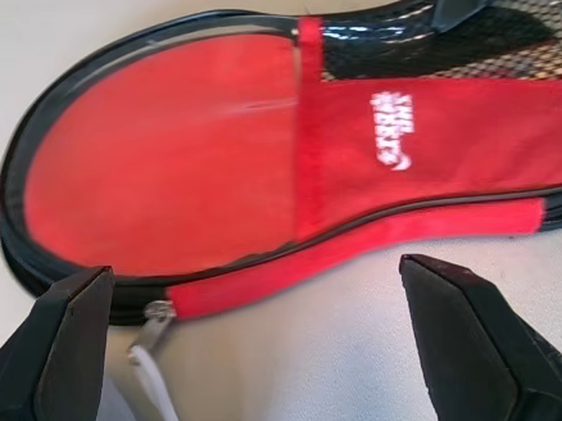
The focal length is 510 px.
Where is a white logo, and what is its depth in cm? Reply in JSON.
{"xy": [390, 105], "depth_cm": 21.5}
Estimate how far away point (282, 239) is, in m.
0.202
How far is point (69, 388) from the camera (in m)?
0.093
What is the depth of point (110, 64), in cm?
27.4
